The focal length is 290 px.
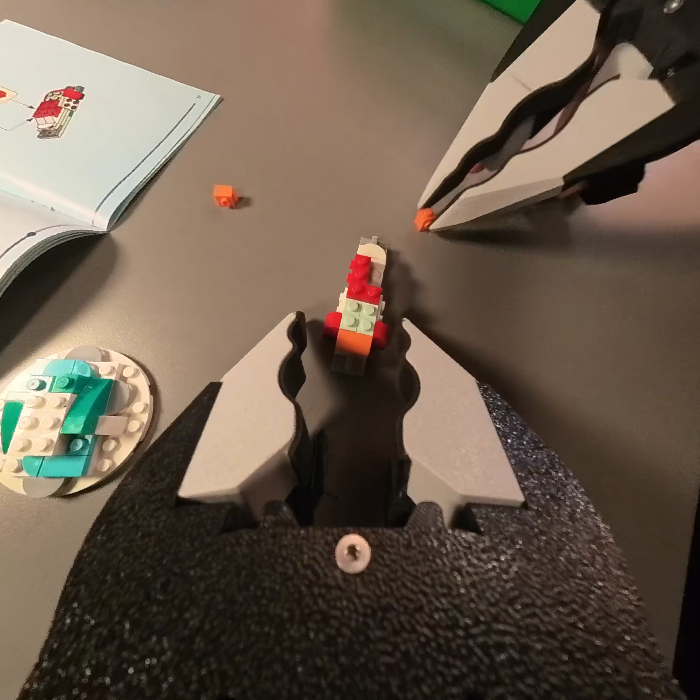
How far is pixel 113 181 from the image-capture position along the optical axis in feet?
0.562

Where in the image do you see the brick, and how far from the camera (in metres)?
(424, 218), 0.174 metres

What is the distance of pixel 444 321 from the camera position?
164 mm

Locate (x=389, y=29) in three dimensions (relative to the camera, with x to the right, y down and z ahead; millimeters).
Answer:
(34, -272, 249)

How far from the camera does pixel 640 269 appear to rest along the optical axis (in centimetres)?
18.7

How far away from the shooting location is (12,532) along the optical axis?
0.116 metres

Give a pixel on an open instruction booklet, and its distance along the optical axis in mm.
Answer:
(76, 125), 183 mm

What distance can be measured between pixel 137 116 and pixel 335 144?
0.130 m

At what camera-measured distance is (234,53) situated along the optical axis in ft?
0.728

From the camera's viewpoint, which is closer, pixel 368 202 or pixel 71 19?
pixel 368 202

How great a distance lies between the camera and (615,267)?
0.610 feet

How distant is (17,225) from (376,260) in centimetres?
17.3

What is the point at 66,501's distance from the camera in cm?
12.1

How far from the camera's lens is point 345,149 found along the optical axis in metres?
0.200

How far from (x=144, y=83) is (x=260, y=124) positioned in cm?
8.7

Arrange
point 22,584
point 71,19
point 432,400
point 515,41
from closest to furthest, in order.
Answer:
point 432,400
point 22,584
point 515,41
point 71,19

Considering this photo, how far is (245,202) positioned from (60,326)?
0.116 metres

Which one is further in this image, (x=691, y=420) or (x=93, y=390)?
(x=691, y=420)

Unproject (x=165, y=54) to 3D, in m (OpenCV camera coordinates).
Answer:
(-0.135, -0.216, 0.215)
